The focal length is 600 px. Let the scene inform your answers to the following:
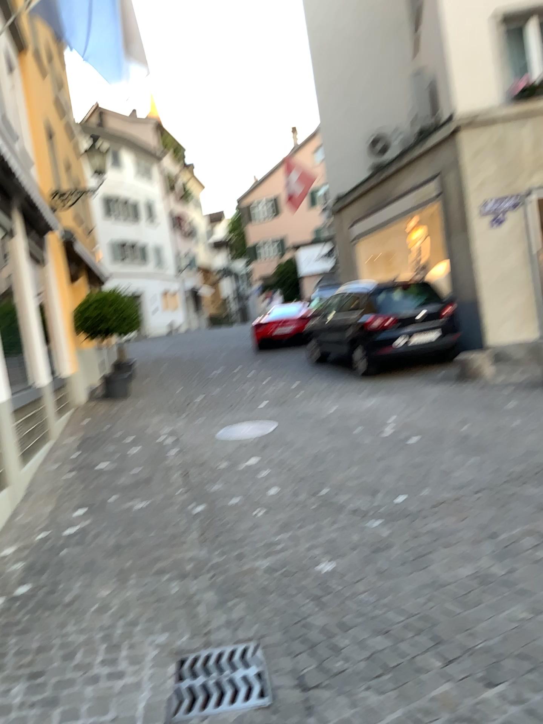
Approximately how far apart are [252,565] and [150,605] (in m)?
0.63

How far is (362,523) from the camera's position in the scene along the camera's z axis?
3.94 meters

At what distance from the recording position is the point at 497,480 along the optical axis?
14.5 feet

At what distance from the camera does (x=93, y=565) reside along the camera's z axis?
3.73m

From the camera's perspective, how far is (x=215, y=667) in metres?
2.56

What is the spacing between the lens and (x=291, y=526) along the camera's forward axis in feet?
13.3

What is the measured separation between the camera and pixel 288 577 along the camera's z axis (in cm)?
328

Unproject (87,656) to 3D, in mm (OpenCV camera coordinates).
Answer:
(-824, 1364, 2713)

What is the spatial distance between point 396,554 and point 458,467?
5.53ft

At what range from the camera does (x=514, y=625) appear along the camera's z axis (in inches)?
101

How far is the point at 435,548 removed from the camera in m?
3.40

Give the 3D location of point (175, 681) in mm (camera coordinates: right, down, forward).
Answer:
(-392, 1354, 2484)

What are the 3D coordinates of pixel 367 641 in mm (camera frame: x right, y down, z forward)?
(411, 1215, 2535)

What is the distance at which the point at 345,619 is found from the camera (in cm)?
275
